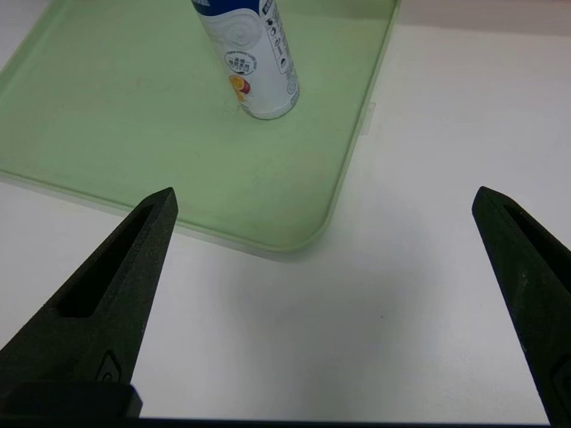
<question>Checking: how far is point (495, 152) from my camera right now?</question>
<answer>I'd estimate 10.4 inches.</answer>
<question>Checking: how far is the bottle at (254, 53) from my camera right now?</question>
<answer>I'd estimate 9.8 inches.</answer>
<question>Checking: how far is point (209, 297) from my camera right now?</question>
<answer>I'd estimate 10.6 inches.</answer>
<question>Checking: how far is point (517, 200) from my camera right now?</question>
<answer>I'd estimate 9.8 inches.</answer>
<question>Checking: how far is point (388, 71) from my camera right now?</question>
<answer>I'd estimate 12.3 inches.</answer>
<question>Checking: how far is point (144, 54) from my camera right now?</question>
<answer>I'd estimate 15.0 inches.</answer>
